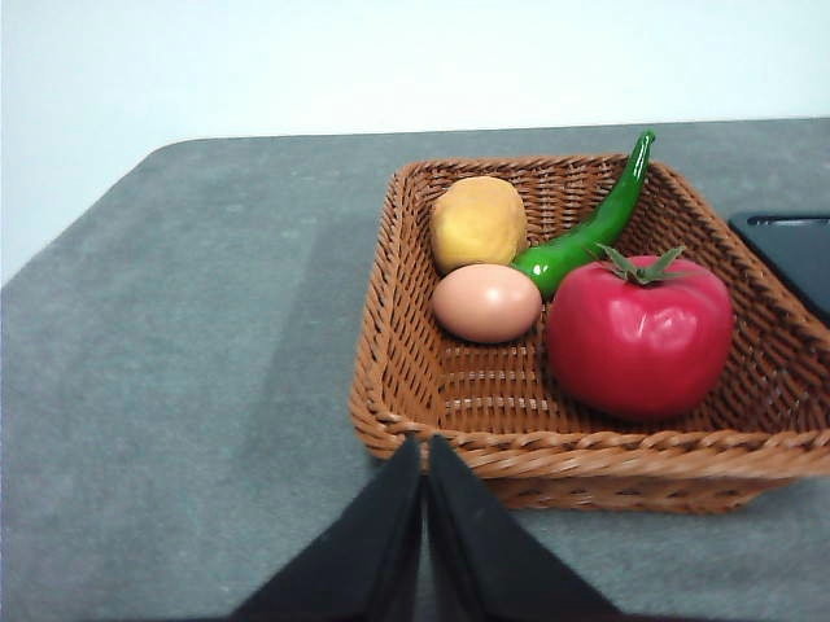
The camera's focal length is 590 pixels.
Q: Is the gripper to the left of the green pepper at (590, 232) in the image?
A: yep
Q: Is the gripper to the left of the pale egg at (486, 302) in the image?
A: yep
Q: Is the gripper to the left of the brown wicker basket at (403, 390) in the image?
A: nope
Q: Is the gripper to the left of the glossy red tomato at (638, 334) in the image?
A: yep
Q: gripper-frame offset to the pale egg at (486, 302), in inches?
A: You'd move 1.2 in right, 1.3 in down and 7.2 in forward.
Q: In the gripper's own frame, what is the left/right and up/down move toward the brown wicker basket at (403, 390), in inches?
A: You'd move 0.4 in left and 2.0 in down.
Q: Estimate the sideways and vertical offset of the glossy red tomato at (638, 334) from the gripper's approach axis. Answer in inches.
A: It's 3.3 in right and 0.8 in down.
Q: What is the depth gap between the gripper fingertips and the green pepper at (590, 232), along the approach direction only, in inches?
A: 10.5 in or so.
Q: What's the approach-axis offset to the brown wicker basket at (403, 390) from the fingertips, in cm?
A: 12.2 cm along the approach axis.
